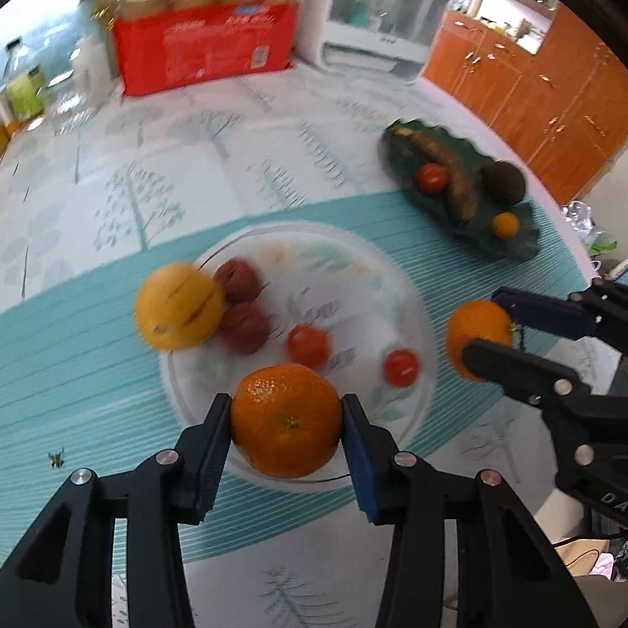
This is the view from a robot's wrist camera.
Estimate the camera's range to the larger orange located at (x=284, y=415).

3.9 inches

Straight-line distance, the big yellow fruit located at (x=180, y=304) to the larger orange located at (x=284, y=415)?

3.4 inches

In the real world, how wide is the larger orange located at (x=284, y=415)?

1.6 inches

